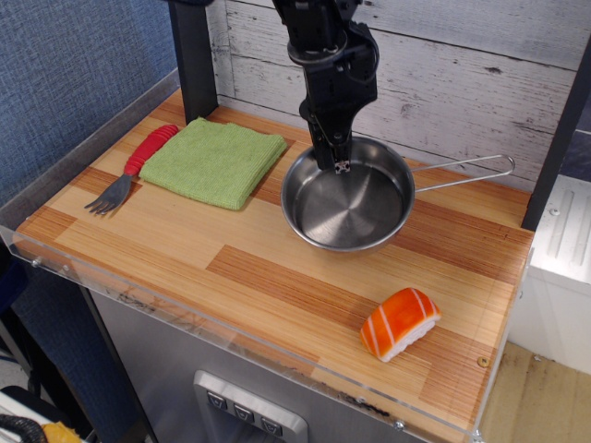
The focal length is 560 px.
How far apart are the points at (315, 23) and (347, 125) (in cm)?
7.0
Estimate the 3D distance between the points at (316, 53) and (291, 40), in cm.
1.8
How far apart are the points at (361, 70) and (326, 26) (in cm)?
4.4
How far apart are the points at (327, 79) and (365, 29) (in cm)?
4.1
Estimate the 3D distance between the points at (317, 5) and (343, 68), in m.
0.050
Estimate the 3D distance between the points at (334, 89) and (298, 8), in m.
0.062
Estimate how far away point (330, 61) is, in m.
0.360
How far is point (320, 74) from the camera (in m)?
0.373
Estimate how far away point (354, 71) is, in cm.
37.6
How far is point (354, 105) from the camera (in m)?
0.391
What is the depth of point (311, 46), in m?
0.360
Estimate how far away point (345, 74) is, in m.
0.376
